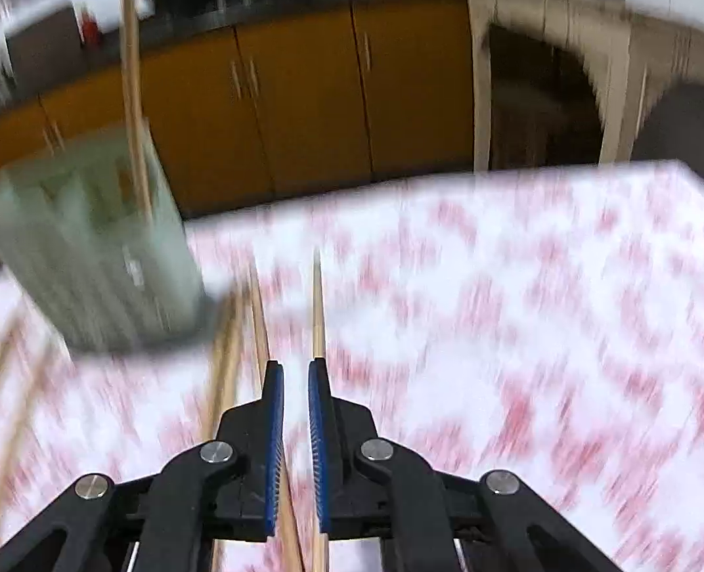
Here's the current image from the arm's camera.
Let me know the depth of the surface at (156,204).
That's 22 cm.
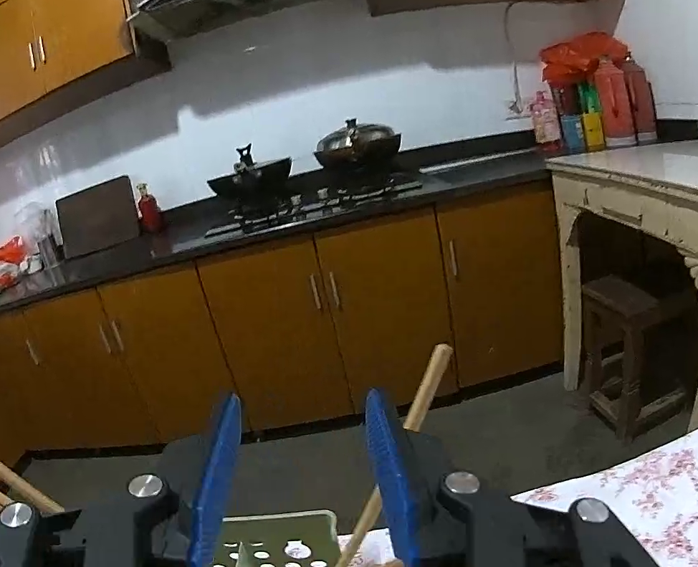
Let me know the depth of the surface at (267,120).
That's 173 cm.
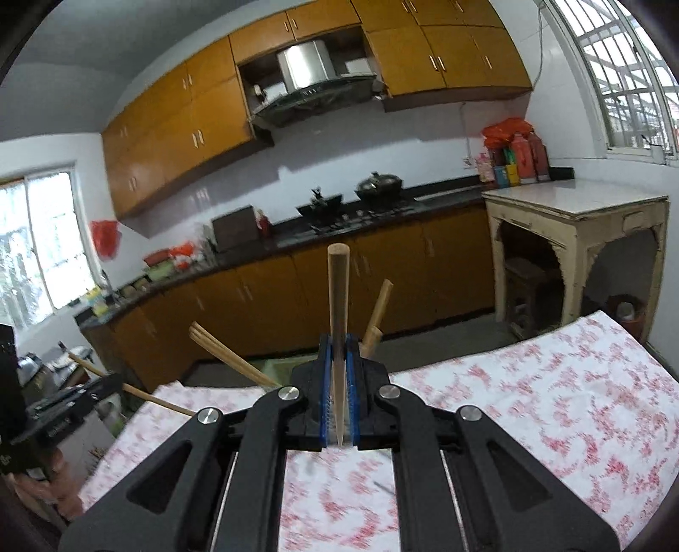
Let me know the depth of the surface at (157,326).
That's 158 cm.
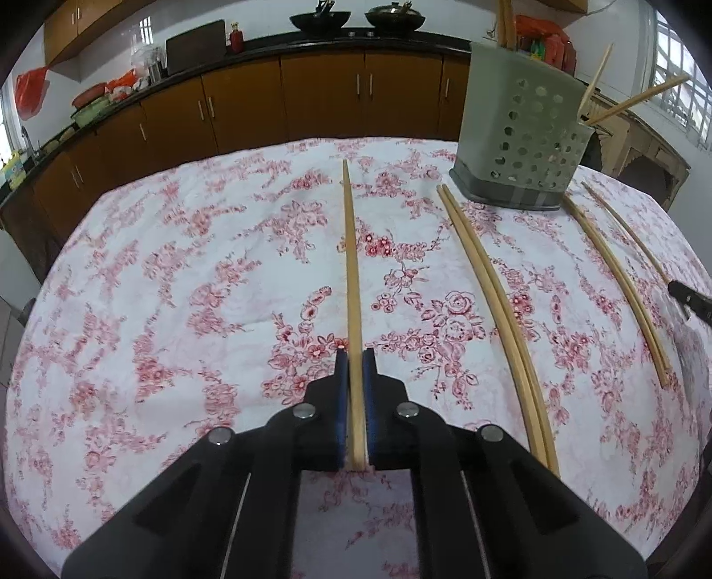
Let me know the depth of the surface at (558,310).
That's 15 cm.
